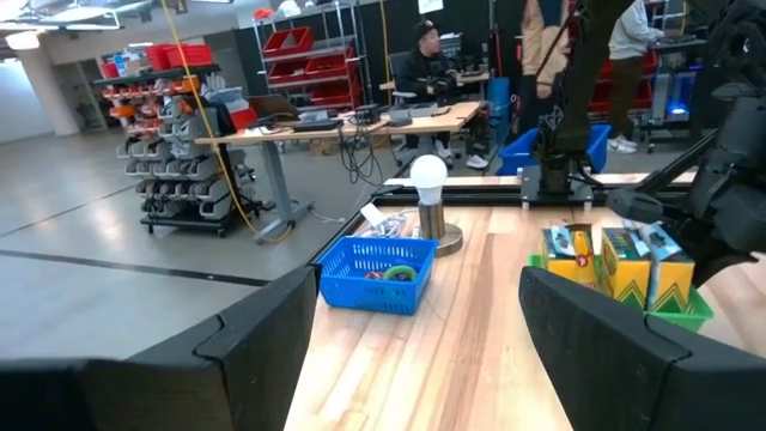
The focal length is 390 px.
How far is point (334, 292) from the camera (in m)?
0.510
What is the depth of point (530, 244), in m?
0.611
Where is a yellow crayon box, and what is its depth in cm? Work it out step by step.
Location: (626, 259)
Edge pixels: (601, 268), (650, 268)
Apparent size = 650 − 601 = 49 px
Actual size ≈ 4.5 cm
Distance from the camera = focal length × actual size / apparent size = 390 × 4.5 / 49 = 35.8 cm
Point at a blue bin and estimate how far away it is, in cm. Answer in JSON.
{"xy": [357, 256], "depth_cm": 59.5}
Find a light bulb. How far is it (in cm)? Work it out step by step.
Location: (429, 168)
Edge pixels: (429, 155), (429, 204)
Apparent size = 204 − 155 = 49 px
Actual size ≈ 7.6 cm
Distance from the camera = focal length × actual size / apparent size = 390 × 7.6 / 49 = 60.5 cm
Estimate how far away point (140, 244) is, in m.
3.029
